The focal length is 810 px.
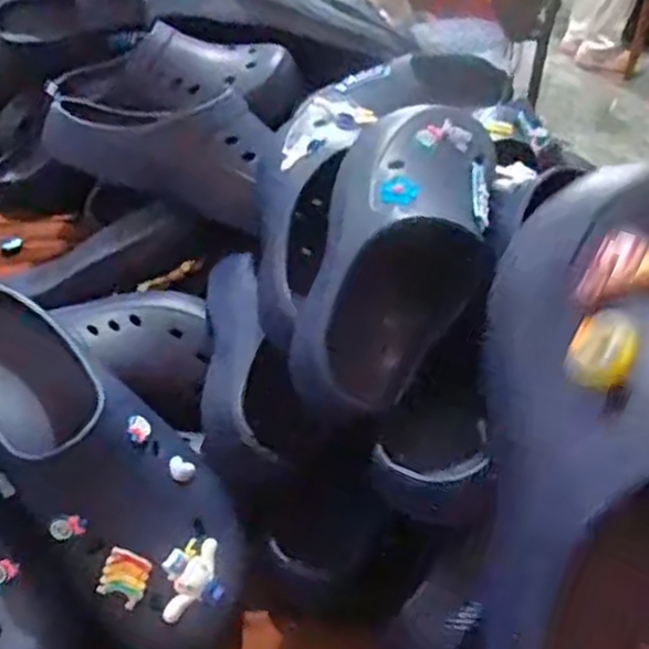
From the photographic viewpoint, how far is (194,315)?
0.72 metres

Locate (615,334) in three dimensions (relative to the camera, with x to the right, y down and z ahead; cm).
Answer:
(11.0, 0.4, 30.6)

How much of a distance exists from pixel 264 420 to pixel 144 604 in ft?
0.58

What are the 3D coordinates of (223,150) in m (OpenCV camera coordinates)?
(-0.091, -0.156, 0.746)

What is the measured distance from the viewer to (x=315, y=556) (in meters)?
0.62

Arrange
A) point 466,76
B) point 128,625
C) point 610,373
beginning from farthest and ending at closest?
point 466,76 → point 128,625 → point 610,373

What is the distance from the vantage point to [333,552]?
615mm

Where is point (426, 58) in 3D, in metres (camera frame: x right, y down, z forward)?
(0.112, -0.293, 0.909)

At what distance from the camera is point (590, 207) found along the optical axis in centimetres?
34.4

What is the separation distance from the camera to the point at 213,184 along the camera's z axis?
2.443ft

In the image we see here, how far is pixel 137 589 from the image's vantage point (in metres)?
0.51

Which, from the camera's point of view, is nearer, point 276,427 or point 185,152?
point 276,427

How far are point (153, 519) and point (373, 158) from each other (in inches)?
11.74

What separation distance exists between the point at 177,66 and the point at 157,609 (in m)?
0.57

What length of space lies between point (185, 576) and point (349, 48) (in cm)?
60.4

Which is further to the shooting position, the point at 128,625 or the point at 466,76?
the point at 466,76

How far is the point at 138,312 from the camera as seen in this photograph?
707mm

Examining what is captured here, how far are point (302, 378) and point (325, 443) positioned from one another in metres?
0.09

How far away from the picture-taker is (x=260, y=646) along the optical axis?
0.56 metres

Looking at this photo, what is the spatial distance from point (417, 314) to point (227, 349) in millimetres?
160

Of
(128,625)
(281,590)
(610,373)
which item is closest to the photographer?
(610,373)

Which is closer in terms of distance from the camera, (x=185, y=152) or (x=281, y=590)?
(x=281, y=590)

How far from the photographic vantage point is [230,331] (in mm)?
655
